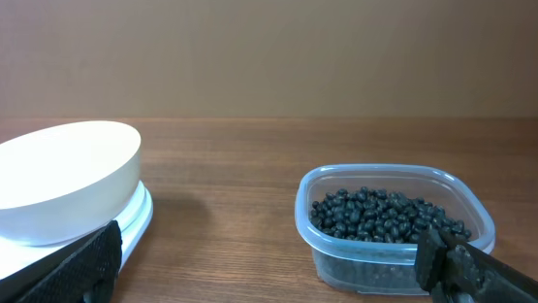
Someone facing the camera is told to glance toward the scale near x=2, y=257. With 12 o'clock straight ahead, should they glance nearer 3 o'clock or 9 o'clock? 3 o'clock
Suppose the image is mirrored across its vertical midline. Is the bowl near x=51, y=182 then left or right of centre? right
